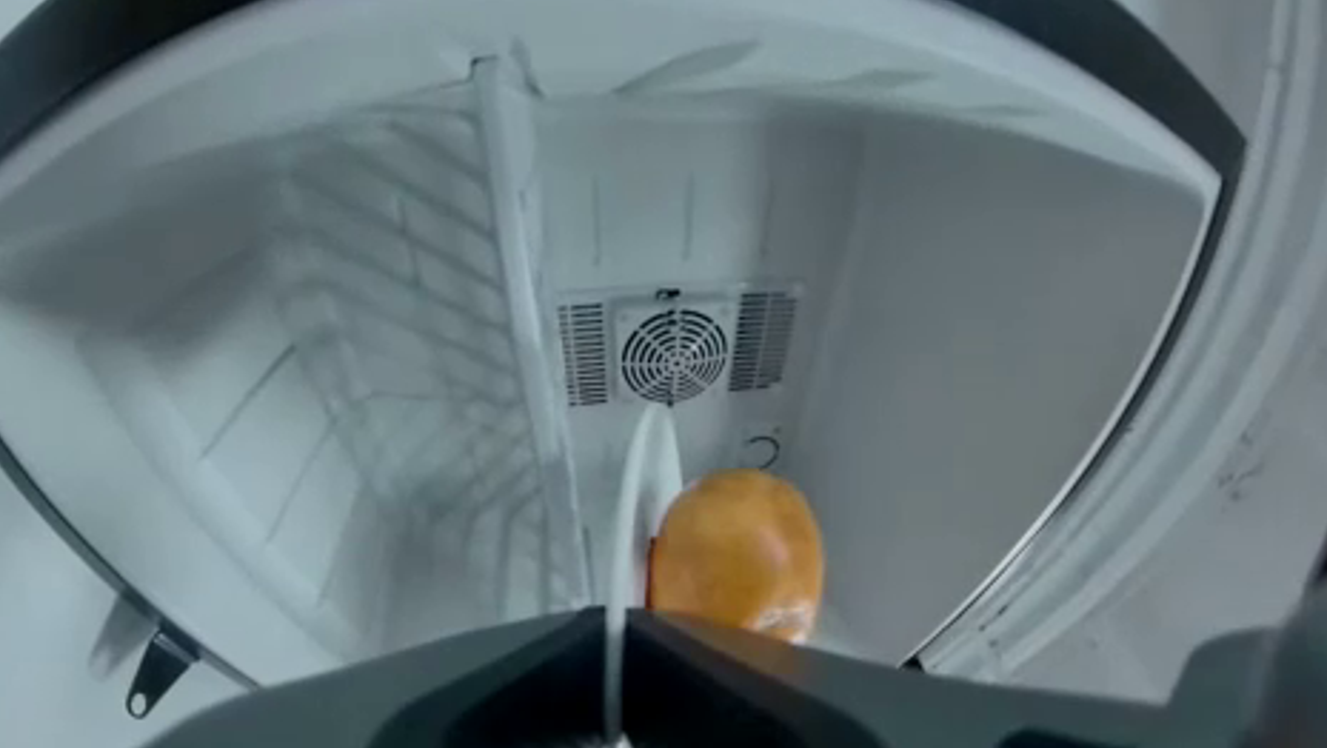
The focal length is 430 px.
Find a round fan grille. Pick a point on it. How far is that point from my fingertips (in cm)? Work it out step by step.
Where the fingertips would meet: pixel (650, 599), depth ≈ 11.0 cm
Round fan grille: pixel (674, 355), depth ≈ 31.5 cm
Forward = object depth - fingertip depth = 31.5 - 11.0 = 20.5 cm
Right of the fingertips ≈ 3.2 cm
Down from the fingertips ≈ -8.8 cm
Total distance = √(forward² + right² + down²) = √(20.5² + 3.2² + (-8.8)²) = 22.5 cm
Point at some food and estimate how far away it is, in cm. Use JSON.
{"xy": [740, 555], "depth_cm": 14.0}
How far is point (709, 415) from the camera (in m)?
0.367
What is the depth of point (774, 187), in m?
0.257
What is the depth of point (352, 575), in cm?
27.4
